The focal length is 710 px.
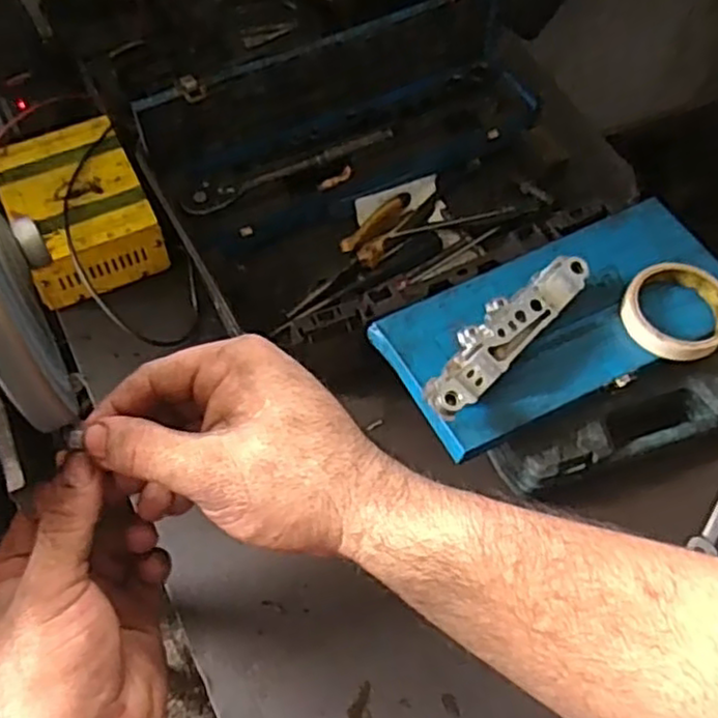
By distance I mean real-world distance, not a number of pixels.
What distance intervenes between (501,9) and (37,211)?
0.595 metres

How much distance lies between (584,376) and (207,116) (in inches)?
18.41

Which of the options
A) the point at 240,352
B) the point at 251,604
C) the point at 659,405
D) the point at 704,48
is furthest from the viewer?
the point at 704,48

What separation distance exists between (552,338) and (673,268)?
14.0 cm

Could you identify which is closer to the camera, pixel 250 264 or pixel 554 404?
pixel 554 404

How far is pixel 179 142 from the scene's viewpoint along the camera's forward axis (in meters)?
0.760

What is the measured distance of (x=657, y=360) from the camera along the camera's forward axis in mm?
649

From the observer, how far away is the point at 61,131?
0.787 meters

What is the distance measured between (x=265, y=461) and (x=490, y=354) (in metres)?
0.369

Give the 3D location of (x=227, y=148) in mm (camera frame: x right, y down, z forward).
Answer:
(-145, -227, 793)

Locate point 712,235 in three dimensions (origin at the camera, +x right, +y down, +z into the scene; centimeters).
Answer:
(89.8, -30.7, 193.9)

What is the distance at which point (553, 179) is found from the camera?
84.6 centimetres

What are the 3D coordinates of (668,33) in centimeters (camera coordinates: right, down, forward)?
(45.8, -48.0, 115.7)

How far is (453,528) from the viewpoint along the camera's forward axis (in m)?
0.260

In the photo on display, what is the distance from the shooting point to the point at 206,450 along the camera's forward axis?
255 millimetres

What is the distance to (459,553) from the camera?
25.7 centimetres

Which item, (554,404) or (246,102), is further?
(246,102)

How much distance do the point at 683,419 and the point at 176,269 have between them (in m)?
0.522

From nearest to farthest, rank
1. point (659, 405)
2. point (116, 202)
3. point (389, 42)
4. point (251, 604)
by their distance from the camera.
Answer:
point (251, 604) < point (659, 405) < point (116, 202) < point (389, 42)

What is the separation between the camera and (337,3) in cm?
83.4

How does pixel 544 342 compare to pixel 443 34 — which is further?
pixel 443 34

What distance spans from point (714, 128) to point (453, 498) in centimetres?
174.9

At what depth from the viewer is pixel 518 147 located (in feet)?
2.794
